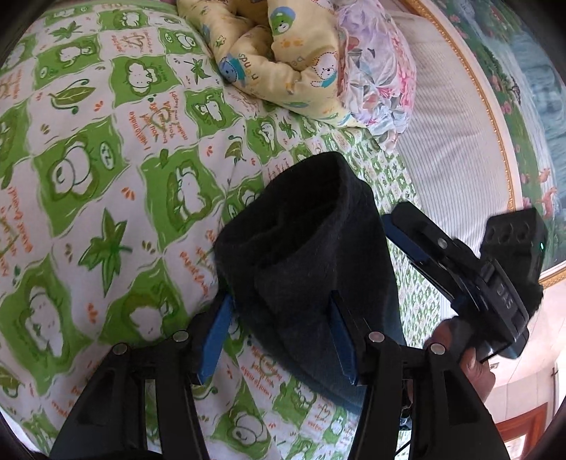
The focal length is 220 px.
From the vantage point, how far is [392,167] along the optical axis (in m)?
0.475

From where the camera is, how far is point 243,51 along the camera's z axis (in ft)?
0.418

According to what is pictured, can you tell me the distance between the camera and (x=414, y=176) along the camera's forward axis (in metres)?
0.518

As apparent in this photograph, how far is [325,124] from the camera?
29.0 centimetres

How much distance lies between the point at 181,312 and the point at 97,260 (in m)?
0.045

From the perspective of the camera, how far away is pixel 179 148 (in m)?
0.103

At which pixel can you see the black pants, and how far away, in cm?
(311,255), 10.6 cm

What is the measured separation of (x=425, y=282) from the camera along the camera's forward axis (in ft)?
1.847

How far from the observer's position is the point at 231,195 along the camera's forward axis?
127 mm

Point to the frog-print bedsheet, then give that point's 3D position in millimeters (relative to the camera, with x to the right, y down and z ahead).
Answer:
(106, 198), at (-73, -16, 70)

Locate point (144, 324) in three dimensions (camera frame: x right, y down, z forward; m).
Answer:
(-0.057, 0.037, 0.074)

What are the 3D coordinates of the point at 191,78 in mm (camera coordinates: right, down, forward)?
(-62, -113, 116)

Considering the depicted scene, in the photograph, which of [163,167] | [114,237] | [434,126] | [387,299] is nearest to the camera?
[114,237]

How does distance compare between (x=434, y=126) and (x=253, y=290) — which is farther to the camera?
(x=434, y=126)

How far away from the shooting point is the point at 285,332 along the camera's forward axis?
0.346ft

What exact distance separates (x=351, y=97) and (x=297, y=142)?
0.106 m

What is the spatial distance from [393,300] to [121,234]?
0.165m

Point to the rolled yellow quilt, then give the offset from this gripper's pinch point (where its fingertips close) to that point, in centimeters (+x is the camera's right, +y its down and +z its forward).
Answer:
(283,60), offset (0.4, -17.6, 0.2)

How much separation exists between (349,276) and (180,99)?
15.8 centimetres

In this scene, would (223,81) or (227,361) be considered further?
(223,81)
